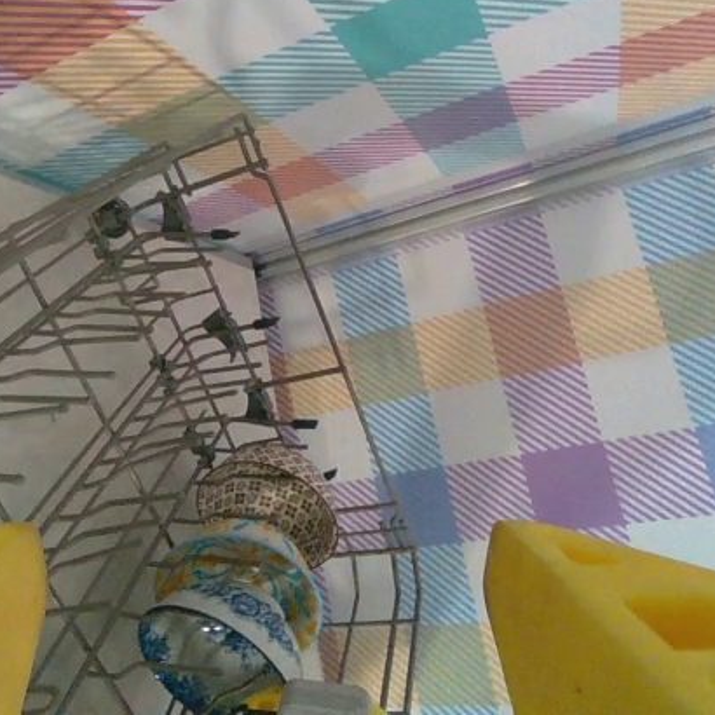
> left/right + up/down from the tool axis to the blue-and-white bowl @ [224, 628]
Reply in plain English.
Lining up the fingers on the blue-and-white bowl @ [224, 628] means moving them 0.8 inches left and 11.1 inches down.
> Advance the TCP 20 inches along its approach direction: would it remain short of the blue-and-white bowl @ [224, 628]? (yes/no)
No.
